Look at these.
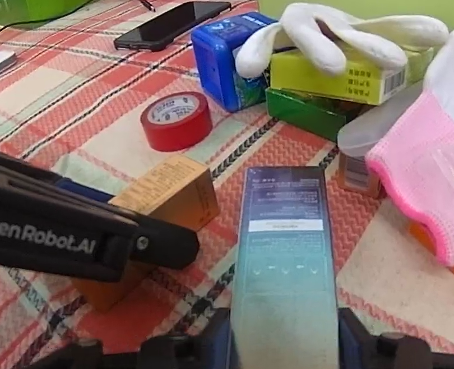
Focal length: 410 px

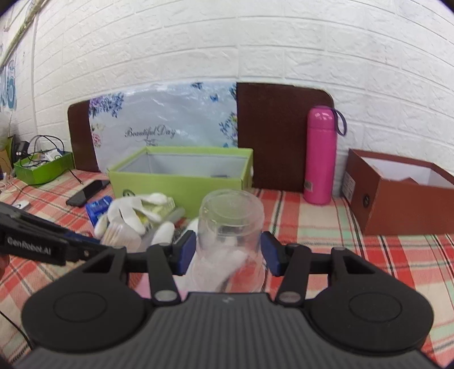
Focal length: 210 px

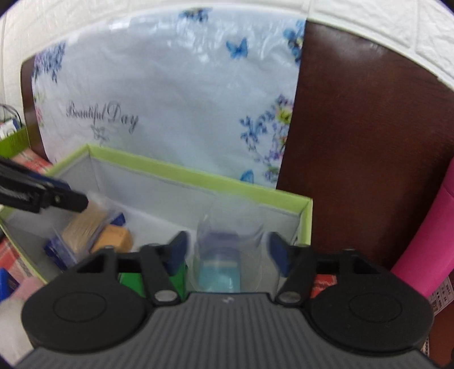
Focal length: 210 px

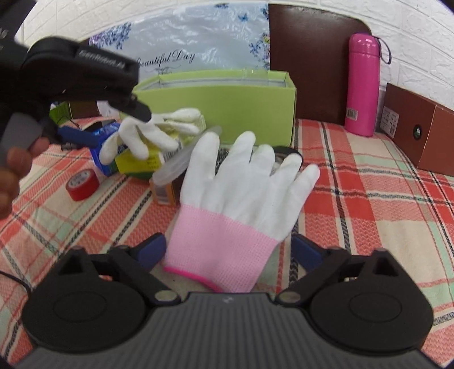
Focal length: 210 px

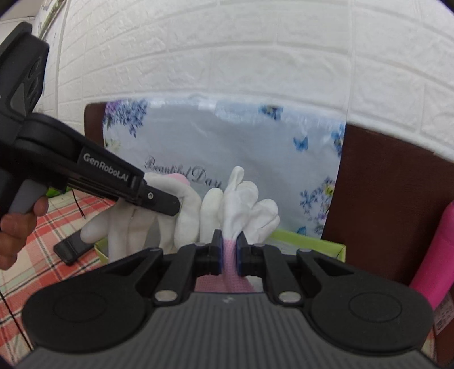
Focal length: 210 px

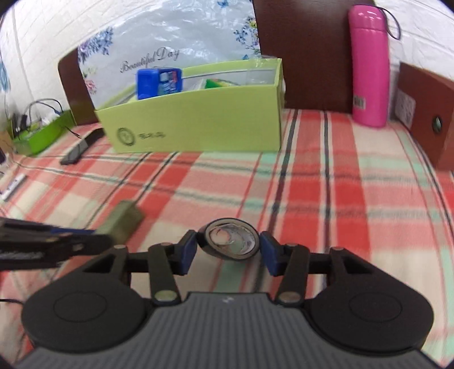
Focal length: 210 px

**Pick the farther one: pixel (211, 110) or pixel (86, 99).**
Pixel (86, 99).

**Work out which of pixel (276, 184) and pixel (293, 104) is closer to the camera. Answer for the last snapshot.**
Pixel (276, 184).

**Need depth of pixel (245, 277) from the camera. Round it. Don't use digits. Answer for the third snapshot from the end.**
Thirteen centimetres.

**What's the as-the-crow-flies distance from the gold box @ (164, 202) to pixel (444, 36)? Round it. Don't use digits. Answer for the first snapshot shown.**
Sixteen centimetres.

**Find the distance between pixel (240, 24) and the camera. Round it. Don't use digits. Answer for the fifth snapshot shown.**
Twenty-four centimetres.

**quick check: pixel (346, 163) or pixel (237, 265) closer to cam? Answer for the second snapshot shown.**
Pixel (237, 265).

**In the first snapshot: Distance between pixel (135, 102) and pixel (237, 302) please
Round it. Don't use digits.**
Twenty-four centimetres.

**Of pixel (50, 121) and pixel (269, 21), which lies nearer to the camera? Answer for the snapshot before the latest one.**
Pixel (50, 121).

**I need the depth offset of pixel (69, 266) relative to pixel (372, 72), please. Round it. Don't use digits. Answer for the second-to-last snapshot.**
Nine centimetres.

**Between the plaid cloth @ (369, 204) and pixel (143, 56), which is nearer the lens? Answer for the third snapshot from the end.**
The plaid cloth @ (369, 204).

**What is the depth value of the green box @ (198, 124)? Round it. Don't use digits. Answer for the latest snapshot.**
Twenty-five centimetres.

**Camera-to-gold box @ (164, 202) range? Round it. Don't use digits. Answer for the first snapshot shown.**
Eighteen centimetres.

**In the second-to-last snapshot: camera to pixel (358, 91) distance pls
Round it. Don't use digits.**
Twenty centimetres.

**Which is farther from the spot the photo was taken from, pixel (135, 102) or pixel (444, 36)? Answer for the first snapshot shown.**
Pixel (135, 102).

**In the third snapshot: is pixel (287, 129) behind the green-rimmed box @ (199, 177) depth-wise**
No.

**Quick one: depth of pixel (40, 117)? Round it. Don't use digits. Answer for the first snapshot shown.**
Thirty-four centimetres.

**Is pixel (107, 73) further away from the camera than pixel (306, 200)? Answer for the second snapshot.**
Yes.

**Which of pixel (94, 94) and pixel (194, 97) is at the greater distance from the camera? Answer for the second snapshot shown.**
Pixel (94, 94).

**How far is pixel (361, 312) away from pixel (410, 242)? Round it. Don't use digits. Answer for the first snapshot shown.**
Five centimetres.

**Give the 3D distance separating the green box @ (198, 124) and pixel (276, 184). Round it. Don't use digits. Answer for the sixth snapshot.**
Twelve centimetres.

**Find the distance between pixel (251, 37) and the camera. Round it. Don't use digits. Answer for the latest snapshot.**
Thirty centimetres.

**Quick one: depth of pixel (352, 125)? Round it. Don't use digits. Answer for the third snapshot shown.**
Fourteen centimetres.

